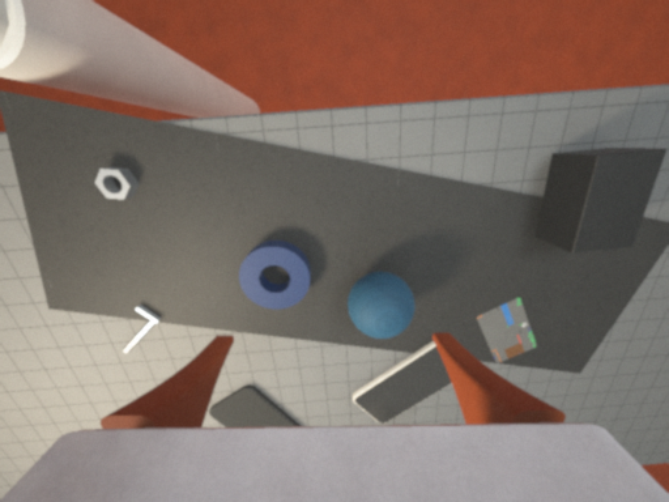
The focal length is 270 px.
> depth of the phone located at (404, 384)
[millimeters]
350 millimeters
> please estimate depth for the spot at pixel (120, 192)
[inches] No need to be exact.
9 inches
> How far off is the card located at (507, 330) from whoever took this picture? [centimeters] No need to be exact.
33 centimeters
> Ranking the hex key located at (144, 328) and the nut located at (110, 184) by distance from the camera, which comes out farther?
the hex key
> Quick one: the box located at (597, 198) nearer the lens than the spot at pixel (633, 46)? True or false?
true
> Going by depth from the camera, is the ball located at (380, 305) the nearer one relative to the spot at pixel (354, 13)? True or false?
true
